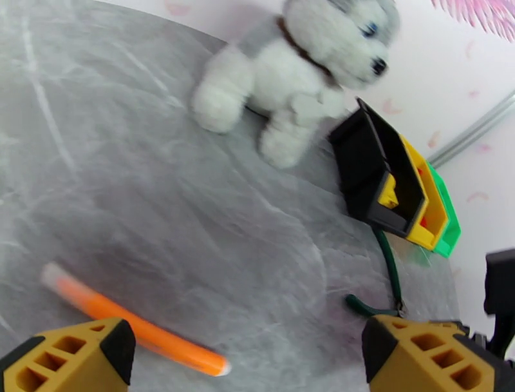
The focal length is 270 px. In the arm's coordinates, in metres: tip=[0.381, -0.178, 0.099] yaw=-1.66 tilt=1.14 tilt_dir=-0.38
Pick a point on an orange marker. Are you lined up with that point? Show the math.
Orange marker: pixel (179, 350)
Going straight down, the gripper lands at: (182, 340)
Gap right in the image ≈ -0.001 m
Gap up in the image ≈ -0.007 m
Image right, in the arm's axes = (cos(yaw), sin(yaw)) = (cos(-1.66), sin(-1.66)) = (-0.089, -0.996)
Image up, in the arm's axes = (-sin(yaw), cos(yaw)) = (0.996, -0.089)
Move = gap right * image right + gap up * image up = -0.001 * (-0.089, -0.996) + (-0.007) * (0.996, -0.089) = (-0.007, 0.002) m
Target = tip + move = (0.381, -0.178) + (-0.007, 0.002) = (0.374, -0.176) m
Distance to move = sqrt((-0.007)^2 + 0.002^2) = 0.007 m
Lined up (within 0.02 m)? 0.007 < 0.02, so yes
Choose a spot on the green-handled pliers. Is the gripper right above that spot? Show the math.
Green-handled pliers: pixel (353, 301)
Going straight down, the gripper lands at: (182, 340)
Gap right in the image ≈ 0.181 m
Gap up in the image ≈ 0.042 m
Image right, in the arm's axes = (cos(yaw), sin(yaw)) = (cos(-1.66), sin(-1.66)) = (-0.089, -0.996)
Image up, in the arm's axes = (-sin(yaw), cos(yaw)) = (0.996, -0.089)
Move = gap right * image right + gap up * image up = 0.181 * (-0.089, -0.996) + 0.042 * (0.996, -0.089) = (0.026, -0.184) m
Target = tip + move = (0.381, -0.178) + (0.026, -0.184) = (0.407, -0.362) m
Distance to move = sqrt(0.026^2 + (-0.184)^2) = 0.186 m
Lined up (within 0.02 m)? 0.186 >= 0.02, so no
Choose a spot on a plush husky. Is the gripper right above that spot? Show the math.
Plush husky: pixel (290, 69)
Going straight down, the gripper lands at: (182, 340)
Gap right in the image ≈ 0.037 m
Gap up in the image ≈ 0.205 m
Image right, in the arm's axes = (cos(yaw), sin(yaw)) = (cos(-1.66), sin(-1.66)) = (-0.089, -0.996)
Image up, in the arm's axes = (-sin(yaw), cos(yaw)) = (0.996, -0.089)
Move = gap right * image right + gap up * image up = 0.037 * (-0.089, -0.996) + 0.205 * (0.996, -0.089) = (0.201, -0.055) m
Target = tip + move = (0.381, -0.178) + (0.201, -0.055) = (0.582, -0.233) m
Distance to move = sqrt(0.201^2 + (-0.055)^2) = 0.208 m
Lined up (within 0.02 m)? 0.208 >= 0.02, so no
